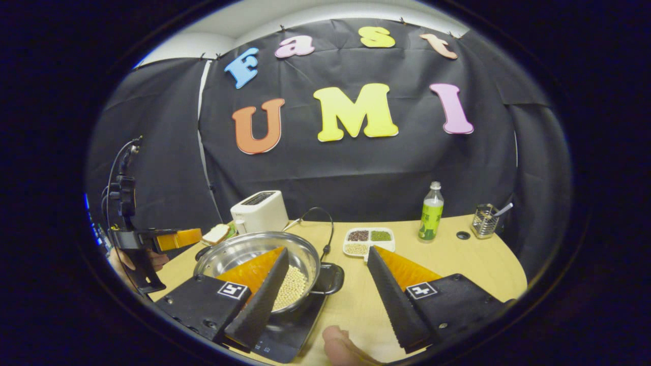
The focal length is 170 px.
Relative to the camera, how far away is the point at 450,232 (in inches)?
17.24

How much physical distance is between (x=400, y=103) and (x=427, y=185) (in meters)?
0.444

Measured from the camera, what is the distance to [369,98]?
63.2 cm

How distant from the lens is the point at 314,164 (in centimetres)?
75.8

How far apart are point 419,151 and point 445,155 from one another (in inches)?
5.46

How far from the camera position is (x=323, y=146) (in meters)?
0.728

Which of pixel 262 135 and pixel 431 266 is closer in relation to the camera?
pixel 431 266

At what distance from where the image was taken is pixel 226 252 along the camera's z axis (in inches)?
12.75

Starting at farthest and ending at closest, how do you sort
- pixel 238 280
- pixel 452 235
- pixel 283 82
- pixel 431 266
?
pixel 283 82
pixel 452 235
pixel 431 266
pixel 238 280

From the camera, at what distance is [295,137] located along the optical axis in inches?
28.95

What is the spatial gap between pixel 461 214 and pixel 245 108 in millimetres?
1323

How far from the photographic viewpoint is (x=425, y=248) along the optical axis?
40.4 cm

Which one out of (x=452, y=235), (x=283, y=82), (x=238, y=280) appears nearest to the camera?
(x=238, y=280)

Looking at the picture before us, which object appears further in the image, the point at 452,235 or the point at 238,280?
the point at 452,235

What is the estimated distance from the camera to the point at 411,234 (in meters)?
0.497

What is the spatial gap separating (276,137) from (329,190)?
15.51 inches

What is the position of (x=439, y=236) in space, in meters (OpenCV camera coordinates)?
(0.379, 0.190, 0.439)

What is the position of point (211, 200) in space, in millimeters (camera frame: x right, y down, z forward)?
(-744, 92, 861)

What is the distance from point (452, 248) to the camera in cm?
36.0

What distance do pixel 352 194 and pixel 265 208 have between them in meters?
0.408

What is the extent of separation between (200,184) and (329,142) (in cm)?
81.5

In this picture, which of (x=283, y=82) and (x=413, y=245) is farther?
(x=283, y=82)

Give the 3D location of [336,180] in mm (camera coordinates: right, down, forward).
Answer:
(41, -38, 756)
